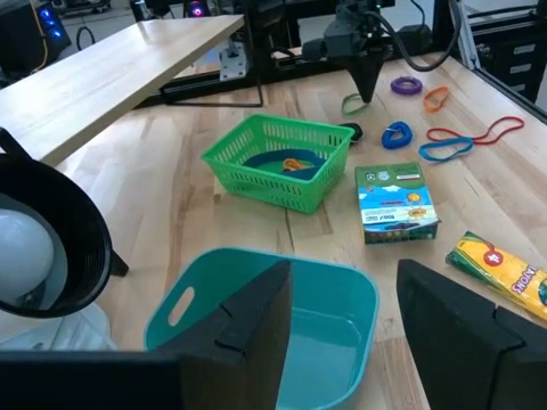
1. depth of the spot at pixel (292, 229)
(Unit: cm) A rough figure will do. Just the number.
40
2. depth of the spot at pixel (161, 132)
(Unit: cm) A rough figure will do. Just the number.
64
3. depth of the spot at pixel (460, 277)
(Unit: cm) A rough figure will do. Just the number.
31
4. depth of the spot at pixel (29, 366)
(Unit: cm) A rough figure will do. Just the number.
4
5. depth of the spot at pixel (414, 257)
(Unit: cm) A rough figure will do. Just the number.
34
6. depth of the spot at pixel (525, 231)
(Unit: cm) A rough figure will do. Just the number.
33
